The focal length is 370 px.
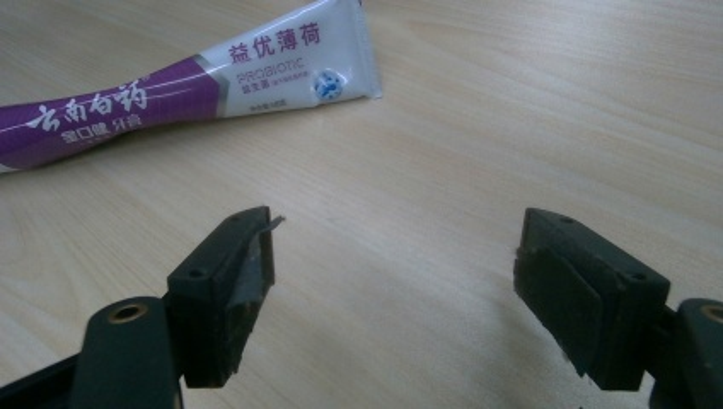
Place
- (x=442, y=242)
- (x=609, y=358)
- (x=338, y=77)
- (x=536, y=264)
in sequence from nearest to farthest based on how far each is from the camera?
(x=609, y=358) < (x=536, y=264) < (x=442, y=242) < (x=338, y=77)

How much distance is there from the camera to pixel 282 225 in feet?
0.480

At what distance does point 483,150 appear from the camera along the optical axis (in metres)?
0.148

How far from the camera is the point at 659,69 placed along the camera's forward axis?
0.503 feet

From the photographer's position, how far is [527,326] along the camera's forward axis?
0.376ft

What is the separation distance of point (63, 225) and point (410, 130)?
15.9 cm

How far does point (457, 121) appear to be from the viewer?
0.515 feet

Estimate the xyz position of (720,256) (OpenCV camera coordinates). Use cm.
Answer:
(11.3, 1.6, 11.5)

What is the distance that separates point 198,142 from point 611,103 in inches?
7.12

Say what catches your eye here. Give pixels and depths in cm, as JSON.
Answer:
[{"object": "tube", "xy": [183, 84], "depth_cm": 15.4}]

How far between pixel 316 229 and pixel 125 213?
3.49 inches

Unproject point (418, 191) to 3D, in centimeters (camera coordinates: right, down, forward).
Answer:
(2.2, -0.5, 14.4)

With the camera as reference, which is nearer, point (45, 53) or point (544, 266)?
point (544, 266)

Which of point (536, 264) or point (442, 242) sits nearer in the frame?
point (536, 264)

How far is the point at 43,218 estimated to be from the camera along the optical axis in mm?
168

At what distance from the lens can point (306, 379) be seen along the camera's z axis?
0.385ft

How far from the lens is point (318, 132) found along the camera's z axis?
166 millimetres
